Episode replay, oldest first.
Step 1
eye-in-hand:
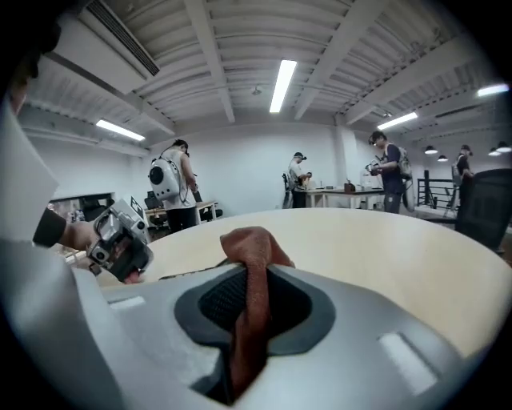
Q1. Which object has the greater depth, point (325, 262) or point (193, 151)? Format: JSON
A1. {"answer": "point (193, 151)"}

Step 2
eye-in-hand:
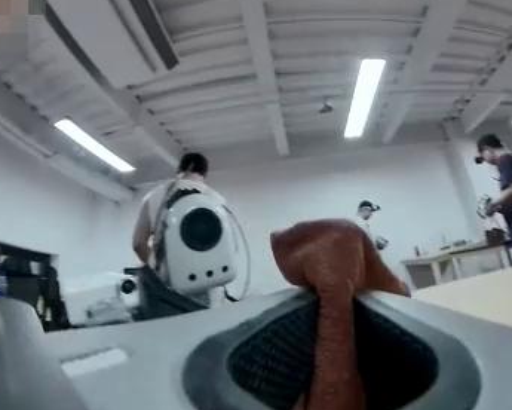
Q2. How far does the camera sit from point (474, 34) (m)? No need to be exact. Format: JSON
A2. {"answer_m": 1.3}

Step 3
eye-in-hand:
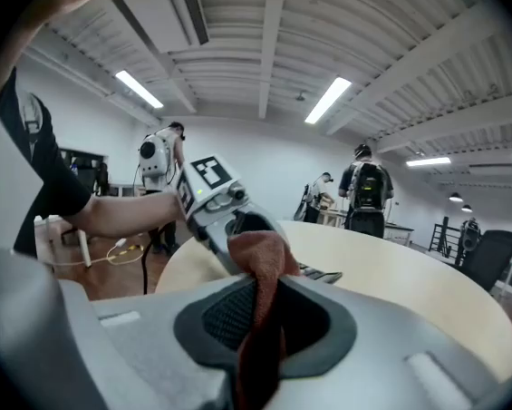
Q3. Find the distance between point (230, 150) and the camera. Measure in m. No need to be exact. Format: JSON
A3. {"answer_m": 3.2}

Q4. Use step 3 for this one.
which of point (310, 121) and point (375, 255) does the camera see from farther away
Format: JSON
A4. {"answer": "point (310, 121)"}

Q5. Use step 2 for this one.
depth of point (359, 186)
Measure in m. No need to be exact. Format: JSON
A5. {"answer_m": 3.2}

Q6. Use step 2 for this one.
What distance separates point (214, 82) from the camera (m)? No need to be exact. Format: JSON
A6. {"answer_m": 2.6}

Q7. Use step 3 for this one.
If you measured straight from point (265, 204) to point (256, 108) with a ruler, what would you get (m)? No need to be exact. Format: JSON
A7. {"answer_m": 2.5}

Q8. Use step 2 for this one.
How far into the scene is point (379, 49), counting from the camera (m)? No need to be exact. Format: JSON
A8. {"answer_m": 1.9}

